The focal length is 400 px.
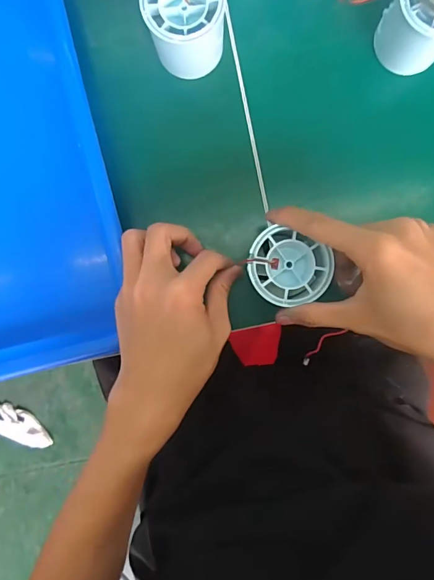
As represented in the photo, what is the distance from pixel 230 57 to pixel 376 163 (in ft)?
0.514

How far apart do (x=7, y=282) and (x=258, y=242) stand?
0.327 metres

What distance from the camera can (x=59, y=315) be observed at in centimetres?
49.2

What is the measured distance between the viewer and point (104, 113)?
0.332m

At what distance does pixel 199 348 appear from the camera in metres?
0.248

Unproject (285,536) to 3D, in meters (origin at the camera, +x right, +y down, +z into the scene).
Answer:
(0.046, 0.164, 0.263)

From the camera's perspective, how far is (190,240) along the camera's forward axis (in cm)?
28.7

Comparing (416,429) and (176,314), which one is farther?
(416,429)

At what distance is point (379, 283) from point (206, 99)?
8.01 inches

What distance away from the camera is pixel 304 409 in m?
0.367

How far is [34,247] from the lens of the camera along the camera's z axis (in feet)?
1.559

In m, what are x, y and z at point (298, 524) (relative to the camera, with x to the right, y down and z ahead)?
(0.056, 0.160, 0.269)

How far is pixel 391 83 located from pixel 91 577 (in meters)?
0.448

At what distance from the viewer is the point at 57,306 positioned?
493mm

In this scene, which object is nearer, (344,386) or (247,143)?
(247,143)

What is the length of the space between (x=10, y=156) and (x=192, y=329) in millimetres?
336

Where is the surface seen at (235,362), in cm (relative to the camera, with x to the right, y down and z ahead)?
(2.2, 8.7, 47.7)

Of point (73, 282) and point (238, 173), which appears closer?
point (238, 173)

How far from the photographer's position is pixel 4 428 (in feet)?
3.429

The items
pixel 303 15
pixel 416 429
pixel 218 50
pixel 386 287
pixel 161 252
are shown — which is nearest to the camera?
pixel 386 287

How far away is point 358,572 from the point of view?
0.223 metres

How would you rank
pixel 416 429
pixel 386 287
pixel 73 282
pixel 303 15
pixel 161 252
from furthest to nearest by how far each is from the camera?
pixel 73 282, pixel 416 429, pixel 303 15, pixel 161 252, pixel 386 287

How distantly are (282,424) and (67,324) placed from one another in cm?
29.5
